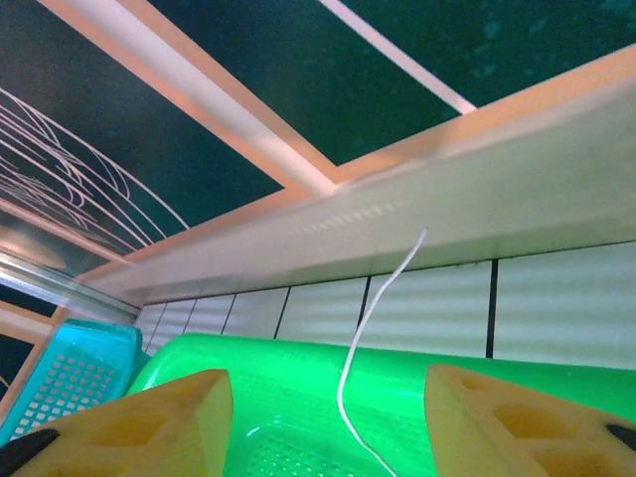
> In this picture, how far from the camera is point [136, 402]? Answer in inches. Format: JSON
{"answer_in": 2.9}
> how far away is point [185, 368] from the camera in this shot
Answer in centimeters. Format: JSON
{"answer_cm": 25.3}
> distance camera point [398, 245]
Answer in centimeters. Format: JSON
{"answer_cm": 25.6}
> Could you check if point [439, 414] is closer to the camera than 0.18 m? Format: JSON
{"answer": true}
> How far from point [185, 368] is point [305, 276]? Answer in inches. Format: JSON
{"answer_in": 5.2}
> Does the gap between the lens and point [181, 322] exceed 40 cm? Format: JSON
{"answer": true}
